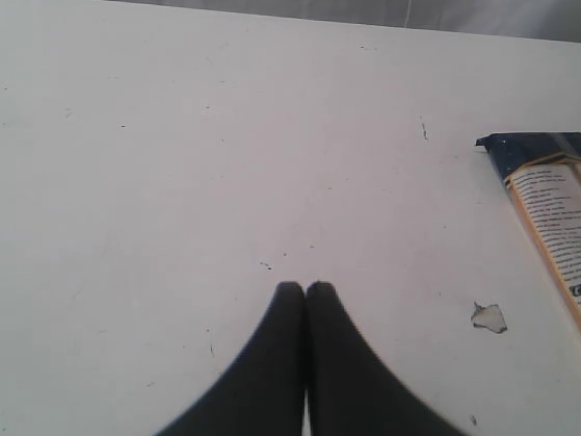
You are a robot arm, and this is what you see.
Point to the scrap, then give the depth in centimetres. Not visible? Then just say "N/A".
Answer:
(487,318), 31.3 cm
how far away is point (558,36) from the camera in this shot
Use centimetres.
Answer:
Around 75.0 cm.
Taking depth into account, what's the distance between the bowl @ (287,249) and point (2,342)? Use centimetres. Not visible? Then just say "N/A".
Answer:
N/A
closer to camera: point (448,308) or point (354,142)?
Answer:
Closer: point (448,308)
